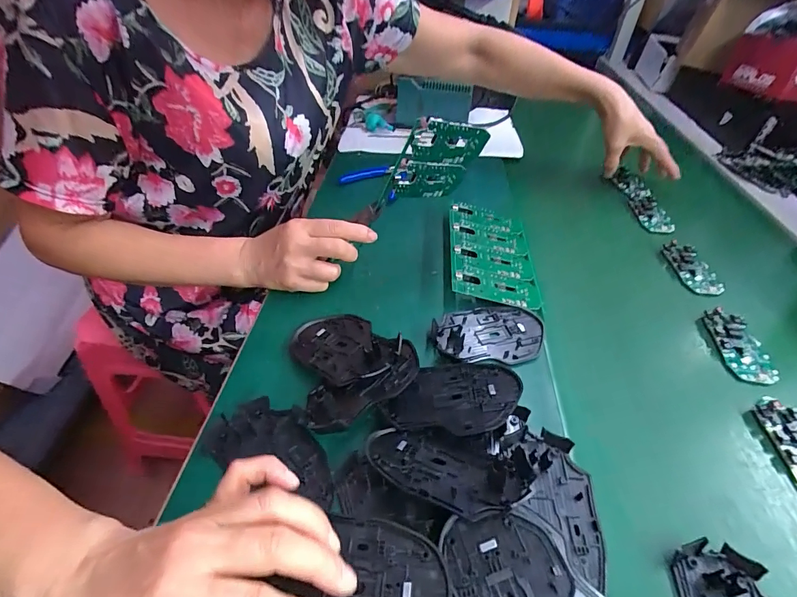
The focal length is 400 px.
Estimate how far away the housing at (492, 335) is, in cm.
40.4
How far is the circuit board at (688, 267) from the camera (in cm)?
50.7
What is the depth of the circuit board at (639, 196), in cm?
62.6
